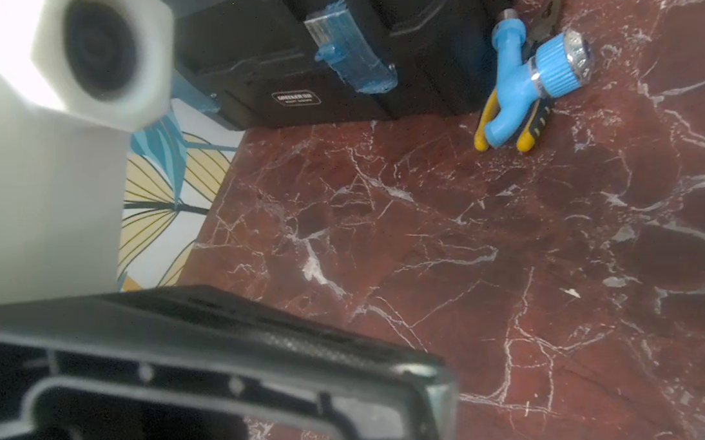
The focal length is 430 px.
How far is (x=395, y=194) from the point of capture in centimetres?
41.4

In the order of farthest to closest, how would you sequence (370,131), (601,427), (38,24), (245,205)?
(245,205), (370,131), (601,427), (38,24)

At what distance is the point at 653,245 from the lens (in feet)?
0.859

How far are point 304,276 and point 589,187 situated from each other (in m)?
0.273

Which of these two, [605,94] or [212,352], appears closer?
[212,352]

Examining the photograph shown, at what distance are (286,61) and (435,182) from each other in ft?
0.529

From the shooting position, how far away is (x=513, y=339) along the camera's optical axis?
11.52 inches

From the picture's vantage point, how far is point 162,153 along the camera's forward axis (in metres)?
0.620

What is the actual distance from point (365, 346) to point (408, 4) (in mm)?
274

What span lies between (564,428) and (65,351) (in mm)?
270

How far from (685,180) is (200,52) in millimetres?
429

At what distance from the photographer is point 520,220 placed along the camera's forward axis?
326mm

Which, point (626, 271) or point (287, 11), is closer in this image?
point (626, 271)

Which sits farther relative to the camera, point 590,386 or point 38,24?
point 590,386

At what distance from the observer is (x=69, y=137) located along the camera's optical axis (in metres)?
0.113

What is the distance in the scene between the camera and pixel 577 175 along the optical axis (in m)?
0.312

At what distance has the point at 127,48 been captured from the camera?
0.119 metres

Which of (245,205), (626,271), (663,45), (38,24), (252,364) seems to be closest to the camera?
(252,364)

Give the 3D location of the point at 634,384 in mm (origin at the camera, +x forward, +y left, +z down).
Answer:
(237, -170, 92)

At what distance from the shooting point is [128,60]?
4.70 inches

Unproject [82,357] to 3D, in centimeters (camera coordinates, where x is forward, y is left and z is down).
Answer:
(7.9, 4.7, 2.3)

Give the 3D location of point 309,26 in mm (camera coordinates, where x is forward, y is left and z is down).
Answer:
(349, 30, -133)

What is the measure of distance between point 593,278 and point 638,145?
3.75 inches
